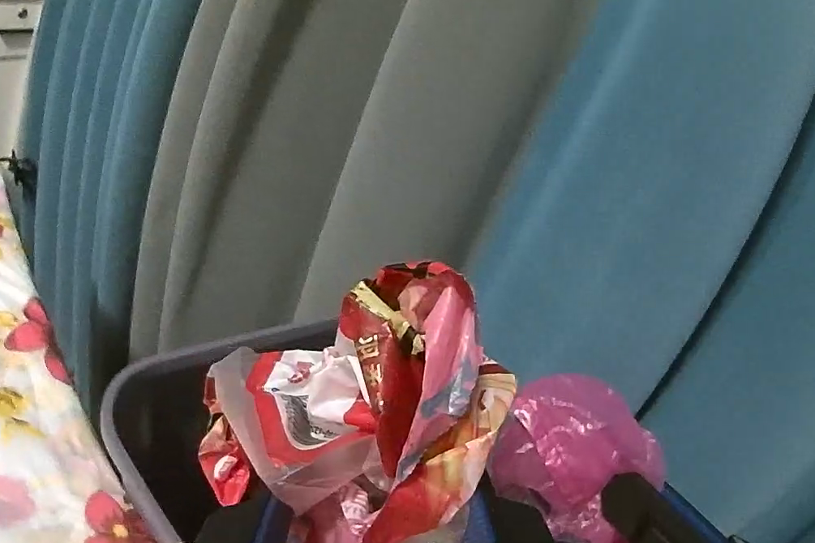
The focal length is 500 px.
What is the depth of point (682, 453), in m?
0.240
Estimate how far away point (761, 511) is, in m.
0.197
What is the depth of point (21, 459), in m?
0.191
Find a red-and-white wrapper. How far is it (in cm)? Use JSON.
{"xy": [372, 433], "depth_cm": 10.0}
